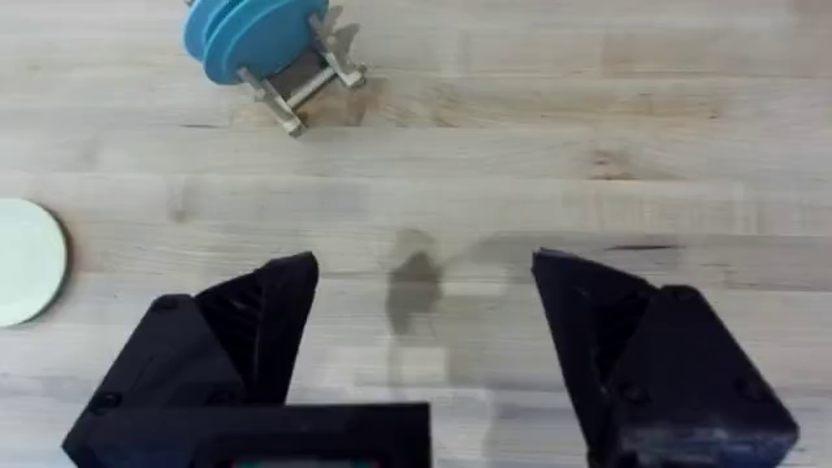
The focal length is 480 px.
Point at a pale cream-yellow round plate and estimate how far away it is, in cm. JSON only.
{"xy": [33, 242], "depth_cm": 43.2}
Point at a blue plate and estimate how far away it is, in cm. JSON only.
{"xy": [261, 38], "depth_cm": 35.0}
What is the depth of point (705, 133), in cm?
41.0
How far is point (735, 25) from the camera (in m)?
0.419
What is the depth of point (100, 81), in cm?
44.7
